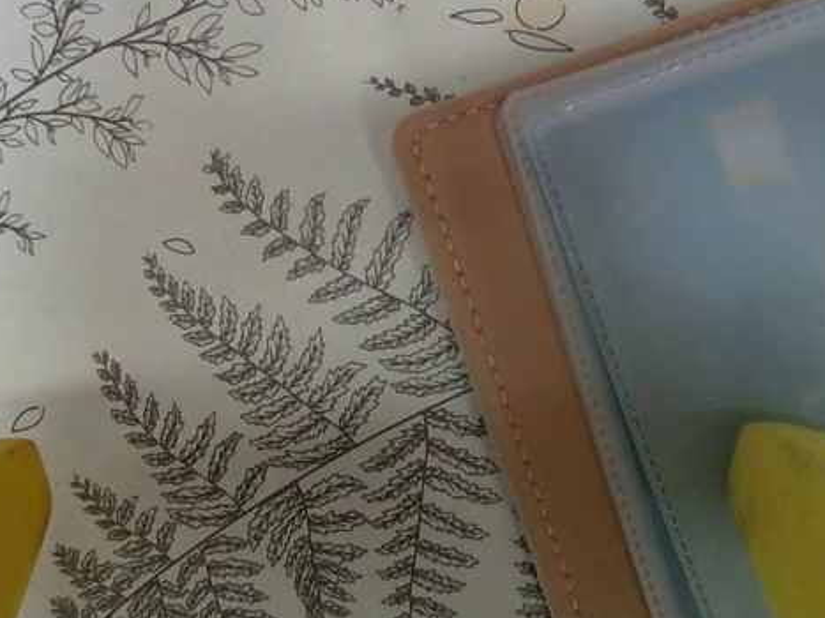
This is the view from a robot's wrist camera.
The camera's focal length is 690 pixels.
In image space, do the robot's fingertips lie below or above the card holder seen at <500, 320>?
below
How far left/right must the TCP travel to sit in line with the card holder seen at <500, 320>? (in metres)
0.017 to the right
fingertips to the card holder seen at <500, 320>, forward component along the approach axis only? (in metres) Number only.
0.017
